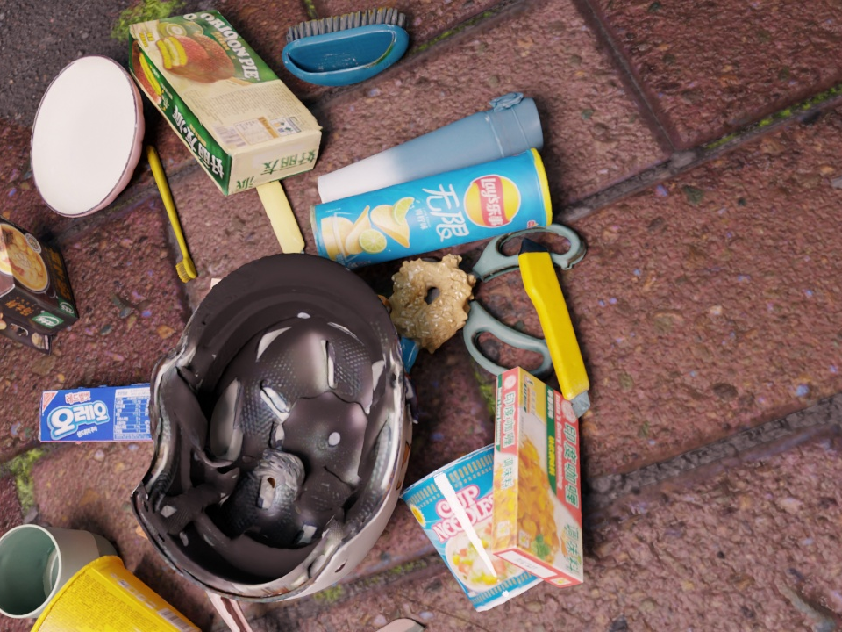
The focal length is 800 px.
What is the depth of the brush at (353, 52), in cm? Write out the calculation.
Opposite edges: (282, 60), (409, 36)
True size across the view ≈ 14.1 cm
Size in pixels = √((409 - 282)² + (60 - 36)²) = 129 px
Distance from the camera = focal length × true size / size in pixels = 800 × 14.1 / 129 = 87.4 cm
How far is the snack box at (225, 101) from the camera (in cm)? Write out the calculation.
Opposite edges: (158, 19), (286, 177)
True size across the view ≈ 22.3 cm
Size in pixels = √((286 - 158)² + (177 - 19)²) = 203 px
Distance from the camera = focal length × true size / size in pixels = 800 × 22.3 / 203 = 87.9 cm
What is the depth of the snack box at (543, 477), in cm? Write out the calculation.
Opposite edges: (532, 375), (537, 577)
True size across the view ≈ 15.9 cm
Size in pixels = √((537 - 532)² + (577 - 375)²) = 202 px
Distance from the camera = focal length × true size / size in pixels = 800 × 15.9 / 202 = 63.0 cm
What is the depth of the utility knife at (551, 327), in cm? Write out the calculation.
Opposite edges: (524, 239), (581, 417)
True size across the view ≈ 16.2 cm
Size in pixels = √((581 - 524)² + (417 - 239)²) = 187 px
Distance from the camera = focal length × true size / size in pixels = 800 × 16.2 / 187 = 69.3 cm
